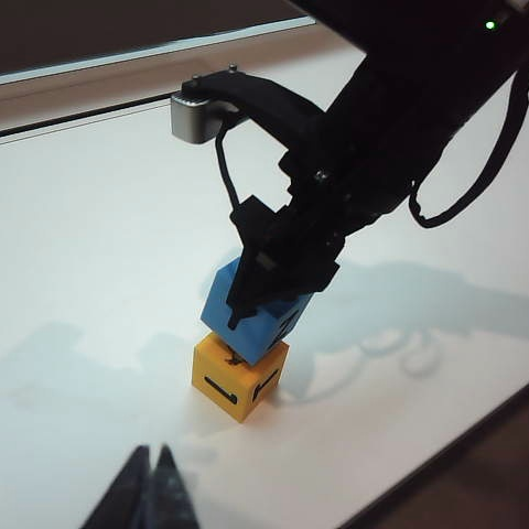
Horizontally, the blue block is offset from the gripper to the right.
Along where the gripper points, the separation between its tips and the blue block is 19.2 cm.
